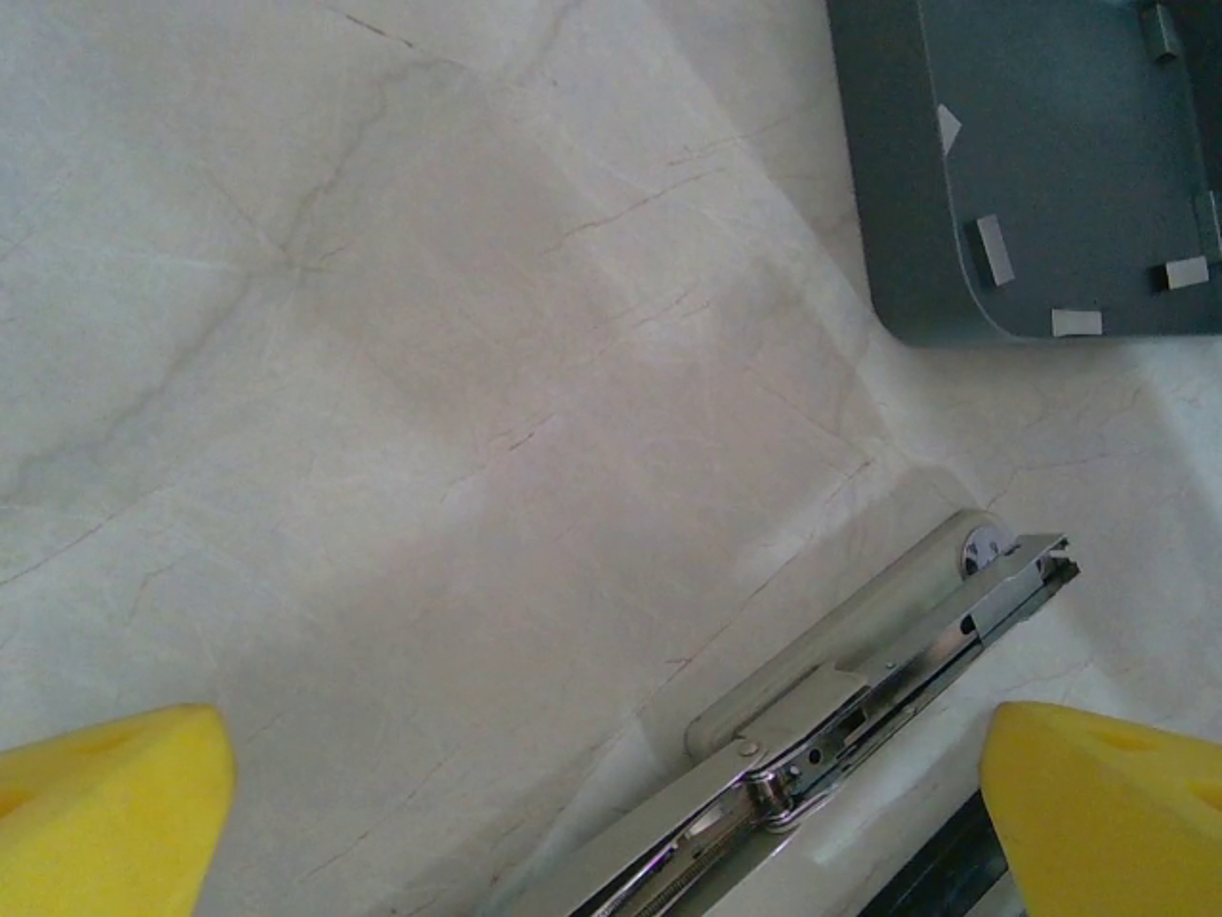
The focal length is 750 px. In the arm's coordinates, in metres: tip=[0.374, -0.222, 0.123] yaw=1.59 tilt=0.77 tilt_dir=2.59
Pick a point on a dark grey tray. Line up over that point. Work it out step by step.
Dark grey tray: pixel (1062, 220)
Where the gripper would land: (410, 669)
Error right in the picture ≈ 0.273 m
Error up in the picture ≈ 0.176 m
Picture right, in the arm's axes = (cos(yaw), sin(yaw)) = (cos(1.59), sin(1.59)) = (-0.019, 1.000)
Picture up, in the arm's axes = (-sin(yaw), cos(yaw)) = (-1.000, -0.019)
Move = error right × picture right + error up × picture up = 0.273 × (-0.019, 1.000) + 0.176 × (-1.000, -0.019) = (-0.181, 0.270) m
Target = tip + move = (0.374, -0.222) + (-0.181, 0.270) = (0.193, 0.048) m
Distance to move = √((-0.181)² + 0.270²) = 0.325 m
Lined up before the move (within 0.02 m)? 0.325 ≥ 0.02, so no
